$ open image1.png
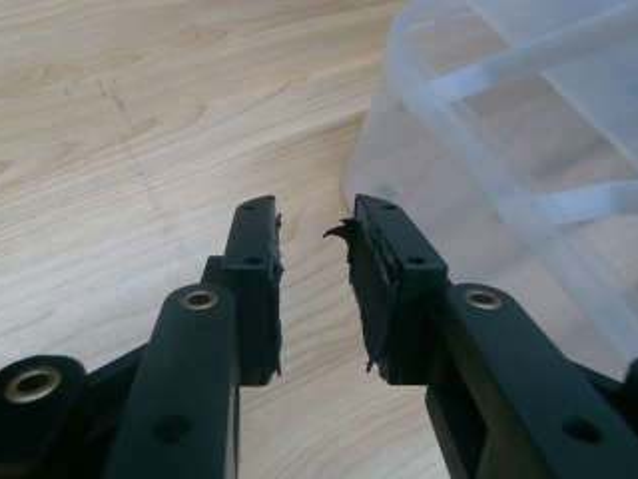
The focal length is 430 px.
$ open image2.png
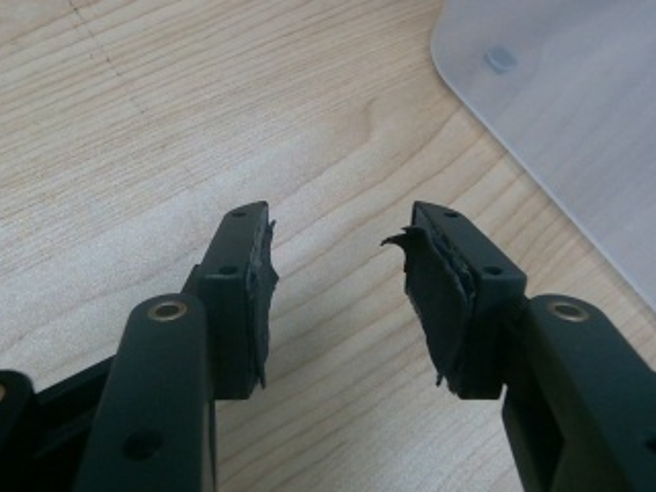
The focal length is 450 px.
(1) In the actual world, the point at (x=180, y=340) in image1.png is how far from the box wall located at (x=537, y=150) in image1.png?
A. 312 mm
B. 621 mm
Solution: A.
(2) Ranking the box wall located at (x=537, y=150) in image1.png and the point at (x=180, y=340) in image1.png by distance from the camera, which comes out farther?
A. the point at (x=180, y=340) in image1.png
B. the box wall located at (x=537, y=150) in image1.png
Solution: B.
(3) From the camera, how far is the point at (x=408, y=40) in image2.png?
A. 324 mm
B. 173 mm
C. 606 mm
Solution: B.
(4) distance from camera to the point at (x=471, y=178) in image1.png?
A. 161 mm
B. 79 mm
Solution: A.
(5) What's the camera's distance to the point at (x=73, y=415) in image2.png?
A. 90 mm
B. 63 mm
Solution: B.
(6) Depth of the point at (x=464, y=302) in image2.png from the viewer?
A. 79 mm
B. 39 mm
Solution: A.
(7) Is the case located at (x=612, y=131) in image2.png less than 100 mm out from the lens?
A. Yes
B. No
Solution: B.
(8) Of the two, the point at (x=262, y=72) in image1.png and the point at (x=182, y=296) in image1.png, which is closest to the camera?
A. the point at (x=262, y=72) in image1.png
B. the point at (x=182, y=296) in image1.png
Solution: B.
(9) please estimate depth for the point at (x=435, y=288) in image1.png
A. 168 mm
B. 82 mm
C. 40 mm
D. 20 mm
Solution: B.
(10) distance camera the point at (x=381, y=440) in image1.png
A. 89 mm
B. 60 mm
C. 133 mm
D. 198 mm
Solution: D.
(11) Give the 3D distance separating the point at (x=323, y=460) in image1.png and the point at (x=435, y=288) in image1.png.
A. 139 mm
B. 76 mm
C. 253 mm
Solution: A.
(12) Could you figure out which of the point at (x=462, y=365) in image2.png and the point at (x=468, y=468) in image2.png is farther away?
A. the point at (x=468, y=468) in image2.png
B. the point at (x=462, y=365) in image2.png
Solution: A.
